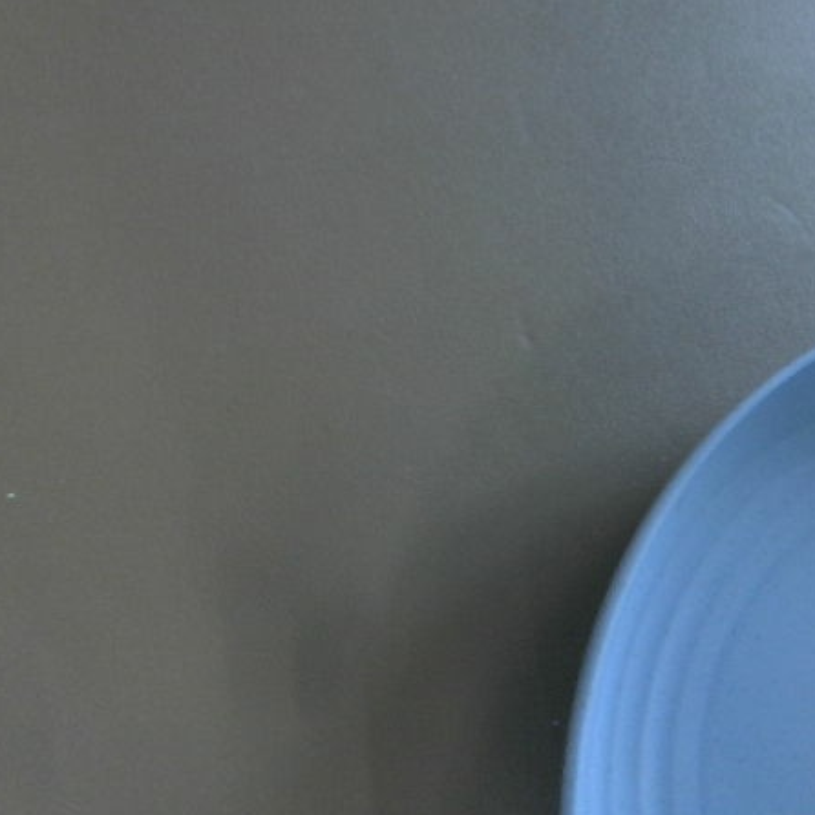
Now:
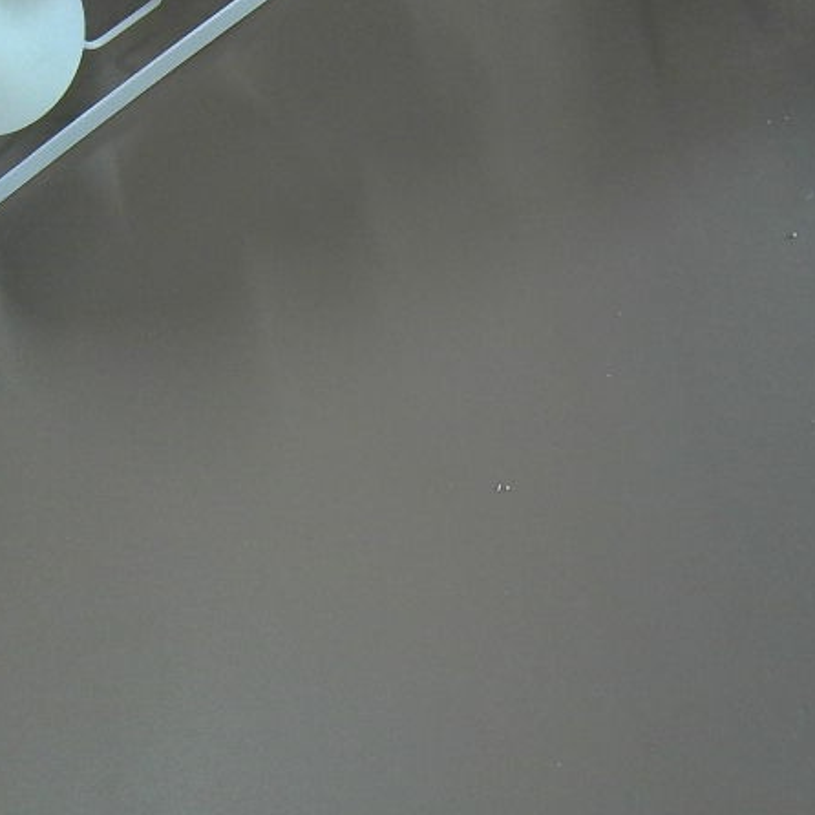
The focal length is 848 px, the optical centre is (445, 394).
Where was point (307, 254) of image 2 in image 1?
out of view
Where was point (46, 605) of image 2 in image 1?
out of view
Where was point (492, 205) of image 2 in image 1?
out of view
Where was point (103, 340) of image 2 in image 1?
out of view
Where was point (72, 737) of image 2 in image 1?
out of view
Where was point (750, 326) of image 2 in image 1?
out of view
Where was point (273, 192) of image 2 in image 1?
out of view
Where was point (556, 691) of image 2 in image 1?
[2, 325]
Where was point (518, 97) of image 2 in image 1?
out of view
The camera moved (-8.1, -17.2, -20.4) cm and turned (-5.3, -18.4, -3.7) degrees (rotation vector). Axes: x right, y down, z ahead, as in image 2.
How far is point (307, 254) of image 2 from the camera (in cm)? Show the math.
Same point in image 1: out of view, so can't triangulate
Depth by eye ≈ 39.7 cm
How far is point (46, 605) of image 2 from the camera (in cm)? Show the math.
Same point in image 1: out of view, so can't triangulate
Depth by eye ≈ 40.7 cm
